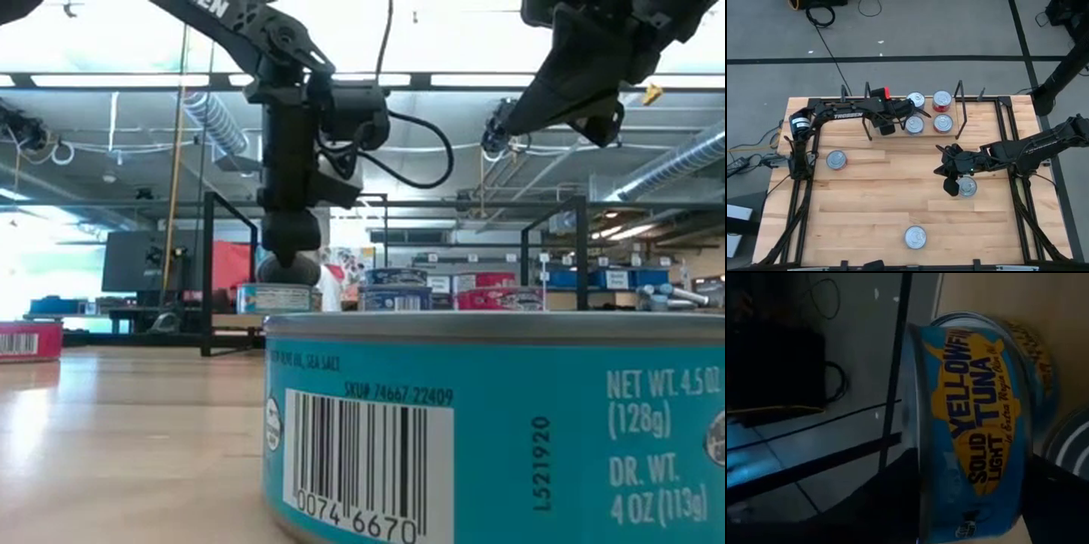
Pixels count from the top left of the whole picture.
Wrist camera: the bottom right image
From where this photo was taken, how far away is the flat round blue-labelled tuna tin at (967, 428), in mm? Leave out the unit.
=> 83
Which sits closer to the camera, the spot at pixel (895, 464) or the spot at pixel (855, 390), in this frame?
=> spot at pixel (895, 464)
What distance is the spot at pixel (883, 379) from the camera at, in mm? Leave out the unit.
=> 1616
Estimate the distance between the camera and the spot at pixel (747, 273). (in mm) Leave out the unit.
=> 2361
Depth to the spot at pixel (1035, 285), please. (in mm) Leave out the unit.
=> 142
